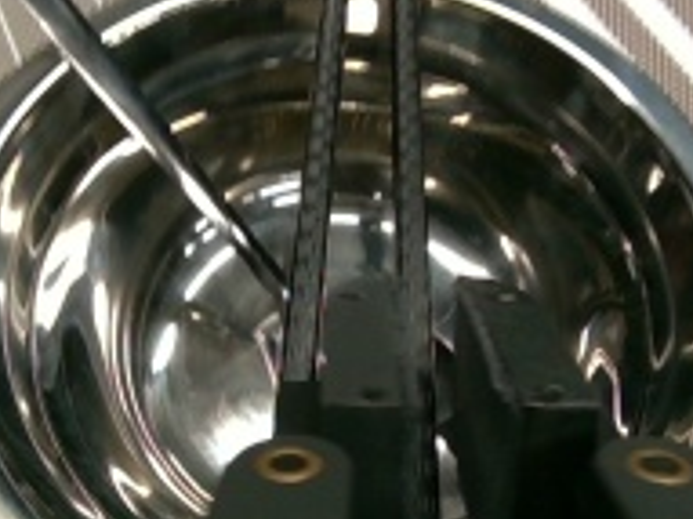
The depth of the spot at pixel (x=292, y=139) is 7 inches.
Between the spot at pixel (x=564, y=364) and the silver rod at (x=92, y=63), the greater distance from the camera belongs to the silver rod at (x=92, y=63).
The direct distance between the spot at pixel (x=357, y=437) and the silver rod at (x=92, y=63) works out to 4 inches.
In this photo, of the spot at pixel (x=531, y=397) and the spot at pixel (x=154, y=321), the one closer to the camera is the spot at pixel (x=531, y=397).
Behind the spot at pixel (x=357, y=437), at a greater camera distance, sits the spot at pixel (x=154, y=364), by 3 inches.
